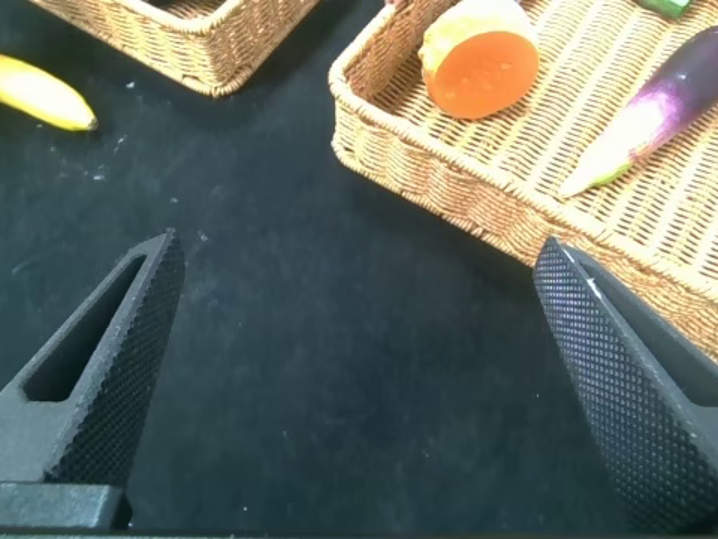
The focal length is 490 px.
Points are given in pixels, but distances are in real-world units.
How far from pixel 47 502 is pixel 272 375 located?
0.795 ft

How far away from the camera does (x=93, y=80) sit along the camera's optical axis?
1.292 feet

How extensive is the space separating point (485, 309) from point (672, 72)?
0.202 metres

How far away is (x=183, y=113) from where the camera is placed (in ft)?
1.251

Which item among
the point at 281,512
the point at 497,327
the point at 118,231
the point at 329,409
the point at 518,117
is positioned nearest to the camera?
the point at 281,512

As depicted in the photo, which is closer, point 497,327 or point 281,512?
point 281,512

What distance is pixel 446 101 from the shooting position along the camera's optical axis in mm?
349

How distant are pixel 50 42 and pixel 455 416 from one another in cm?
45.6

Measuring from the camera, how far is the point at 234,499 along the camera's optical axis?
0.885 ft

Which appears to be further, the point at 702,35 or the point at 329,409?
the point at 702,35

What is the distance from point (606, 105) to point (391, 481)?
311 mm

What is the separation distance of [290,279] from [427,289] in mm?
91

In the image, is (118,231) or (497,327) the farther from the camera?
(118,231)

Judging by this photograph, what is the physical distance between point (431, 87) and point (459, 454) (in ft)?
0.788

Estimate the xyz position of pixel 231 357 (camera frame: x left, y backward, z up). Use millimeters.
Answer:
(82, -303, -56)

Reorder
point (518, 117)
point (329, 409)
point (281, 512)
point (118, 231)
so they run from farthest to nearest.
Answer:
point (518, 117) → point (118, 231) → point (329, 409) → point (281, 512)

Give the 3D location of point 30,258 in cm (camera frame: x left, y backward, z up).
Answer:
(23.3, -32.6, 0.8)

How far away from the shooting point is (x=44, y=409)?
0.073 meters

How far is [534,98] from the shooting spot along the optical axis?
38.0 centimetres

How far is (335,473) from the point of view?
27.7 centimetres

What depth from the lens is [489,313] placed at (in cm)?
31.8

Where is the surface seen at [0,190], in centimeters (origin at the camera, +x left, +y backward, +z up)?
(27.2, -34.7, 6.0)

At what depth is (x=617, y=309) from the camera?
0.104 meters
